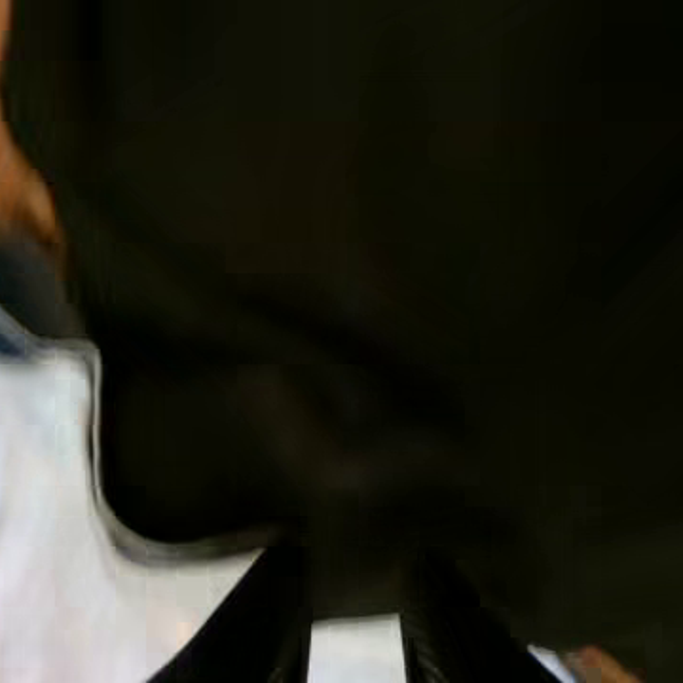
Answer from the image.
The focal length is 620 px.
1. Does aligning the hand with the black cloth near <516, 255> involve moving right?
yes
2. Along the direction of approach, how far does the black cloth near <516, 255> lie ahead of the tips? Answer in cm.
5.2 centimetres
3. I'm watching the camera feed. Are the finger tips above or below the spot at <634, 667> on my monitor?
above
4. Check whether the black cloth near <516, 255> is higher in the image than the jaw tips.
yes
